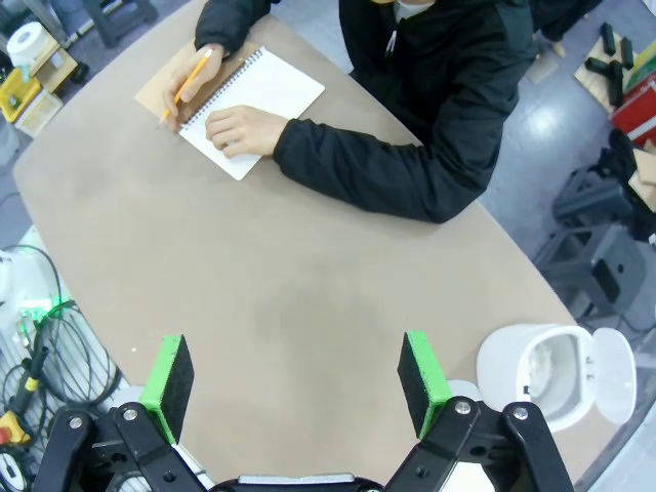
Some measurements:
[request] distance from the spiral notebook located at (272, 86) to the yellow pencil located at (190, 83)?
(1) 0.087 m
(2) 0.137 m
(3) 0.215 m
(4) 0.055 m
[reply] (2) 0.137 m
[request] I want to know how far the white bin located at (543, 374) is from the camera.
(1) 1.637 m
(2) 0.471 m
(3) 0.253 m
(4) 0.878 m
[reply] (2) 0.471 m
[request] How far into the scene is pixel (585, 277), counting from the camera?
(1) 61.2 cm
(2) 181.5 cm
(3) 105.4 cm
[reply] (3) 105.4 cm
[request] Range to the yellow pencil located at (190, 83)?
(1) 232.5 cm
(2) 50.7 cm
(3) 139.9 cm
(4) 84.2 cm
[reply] (2) 50.7 cm
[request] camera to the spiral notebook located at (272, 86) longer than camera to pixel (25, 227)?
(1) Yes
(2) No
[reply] (2) No
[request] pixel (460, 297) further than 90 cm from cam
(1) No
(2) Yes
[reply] (1) No
